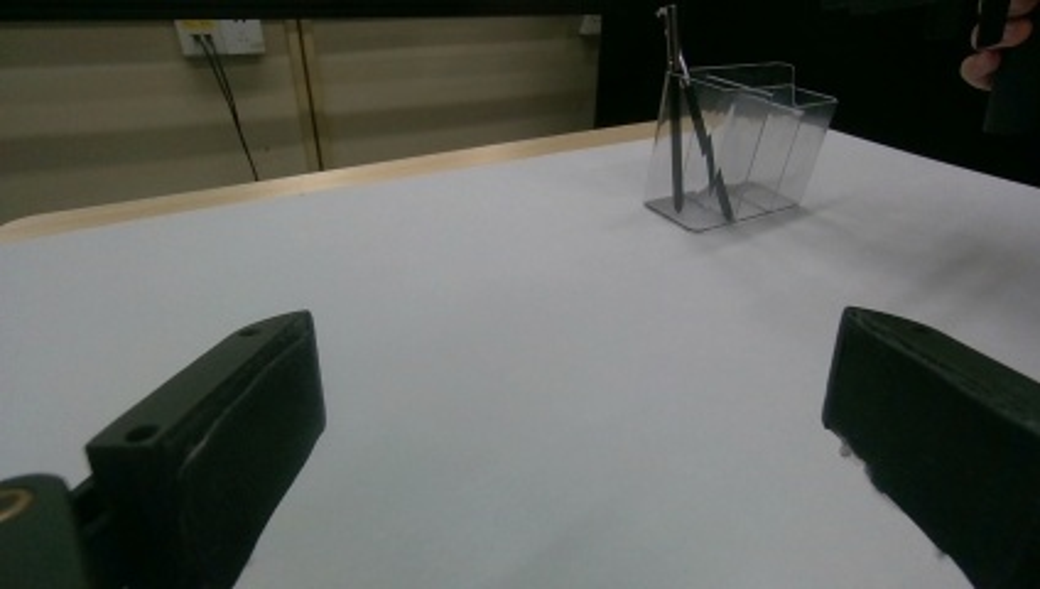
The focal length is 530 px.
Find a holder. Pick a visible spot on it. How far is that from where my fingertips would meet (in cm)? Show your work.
Where the fingertips would meet: at (566, 330), depth ≈ 11.4 cm
Holder: at (741, 123), depth ≈ 34.7 cm
Ahead = object depth - fingertip depth = 34.7 - 11.4 = 23.3 cm
Right of the fingertips ≈ 13.5 cm
Down from the fingertips ≈ -12.0 cm
Total distance = sqrt(ahead^2 + right^2 + down^2) = sqrt(23.3^2 + 13.5^2 + (-12.0)^2) = 29.5 cm
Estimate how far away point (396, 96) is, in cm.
152.3
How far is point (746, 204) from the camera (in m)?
0.397
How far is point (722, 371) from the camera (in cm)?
25.9
